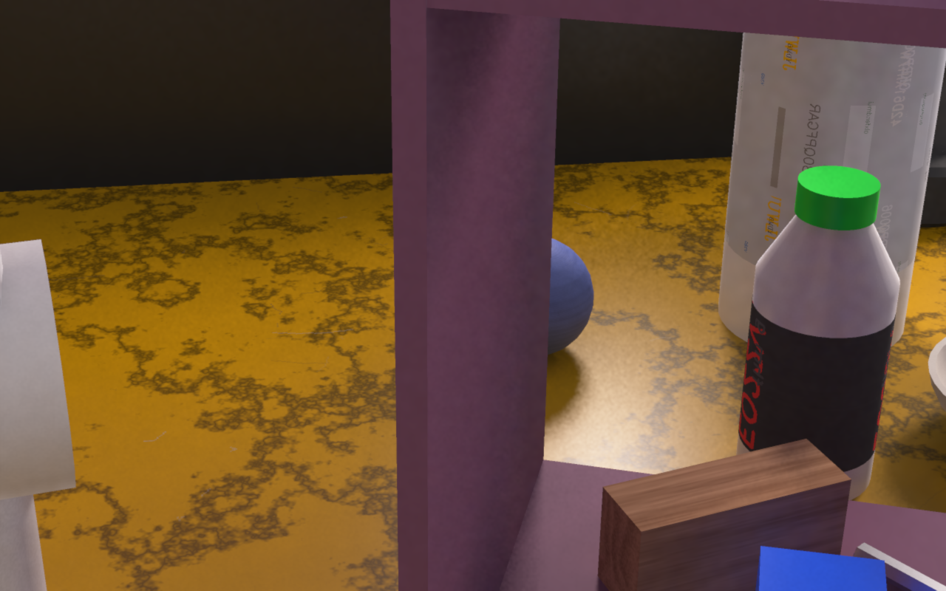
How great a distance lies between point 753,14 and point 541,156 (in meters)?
0.203

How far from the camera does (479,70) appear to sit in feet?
1.382

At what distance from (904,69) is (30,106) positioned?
1.639 ft

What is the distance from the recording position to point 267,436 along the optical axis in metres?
0.658

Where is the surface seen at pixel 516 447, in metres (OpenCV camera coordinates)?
(0.015, 0.054, 0.557)

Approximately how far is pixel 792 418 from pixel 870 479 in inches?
2.23

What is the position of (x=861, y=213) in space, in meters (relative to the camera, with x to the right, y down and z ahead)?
(0.141, -0.030, 0.573)

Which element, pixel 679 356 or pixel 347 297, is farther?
pixel 347 297

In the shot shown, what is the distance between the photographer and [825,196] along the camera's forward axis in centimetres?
57.1

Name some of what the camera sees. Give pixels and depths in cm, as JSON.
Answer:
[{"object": "bottle", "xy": [822, 326], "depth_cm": 58.1}]

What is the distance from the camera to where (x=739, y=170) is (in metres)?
0.712

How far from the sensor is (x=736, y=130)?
71.3cm

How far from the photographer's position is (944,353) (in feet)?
2.218

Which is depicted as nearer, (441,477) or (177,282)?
(441,477)

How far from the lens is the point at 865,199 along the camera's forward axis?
571mm

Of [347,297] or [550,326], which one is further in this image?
[347,297]

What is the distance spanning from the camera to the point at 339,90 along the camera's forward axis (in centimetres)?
92.7

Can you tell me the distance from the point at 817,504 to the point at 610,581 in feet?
0.252
